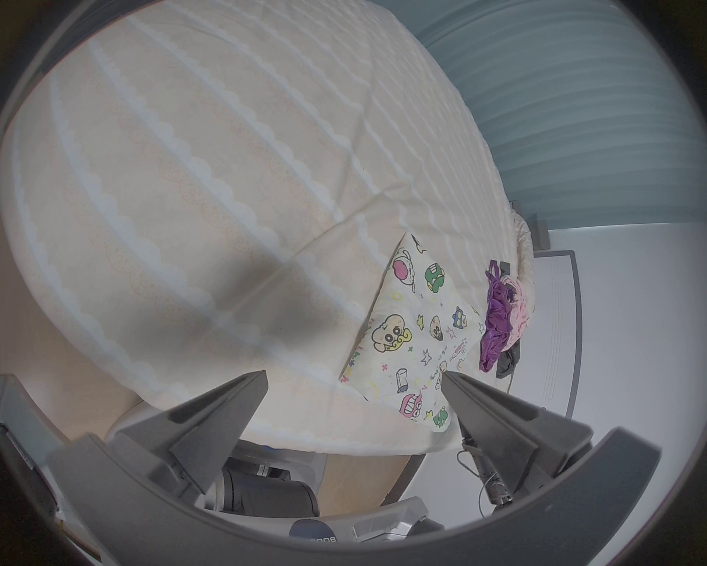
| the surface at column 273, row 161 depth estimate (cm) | 16 |
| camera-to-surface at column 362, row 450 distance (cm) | 22 |
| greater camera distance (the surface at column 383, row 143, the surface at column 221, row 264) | surface at column 383, row 143 |
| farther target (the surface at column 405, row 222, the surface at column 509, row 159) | surface at column 509, row 159 |
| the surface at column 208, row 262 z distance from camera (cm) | 13 |
